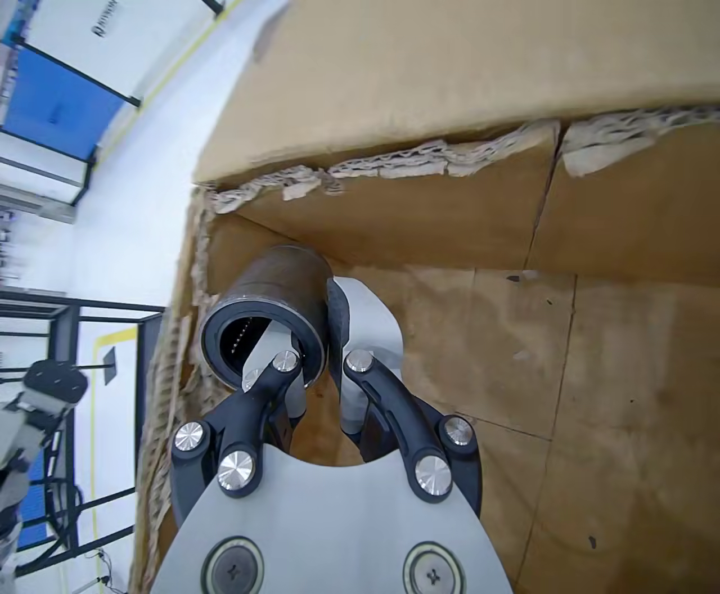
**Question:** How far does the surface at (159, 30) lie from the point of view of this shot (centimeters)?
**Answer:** ~213.1 cm.

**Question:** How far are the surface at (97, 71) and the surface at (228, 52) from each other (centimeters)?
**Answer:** ~160.5 cm.

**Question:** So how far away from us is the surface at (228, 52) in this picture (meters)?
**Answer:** ~1.886 m.

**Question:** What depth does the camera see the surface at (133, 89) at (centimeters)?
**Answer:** ~261.7 cm.

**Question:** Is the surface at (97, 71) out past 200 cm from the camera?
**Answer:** Yes.

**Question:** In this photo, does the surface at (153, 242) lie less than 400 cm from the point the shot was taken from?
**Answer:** Yes.

